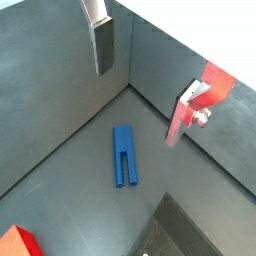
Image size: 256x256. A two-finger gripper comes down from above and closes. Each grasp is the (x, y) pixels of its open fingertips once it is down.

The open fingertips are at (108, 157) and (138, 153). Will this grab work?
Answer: Yes

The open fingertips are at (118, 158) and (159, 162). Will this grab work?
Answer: No

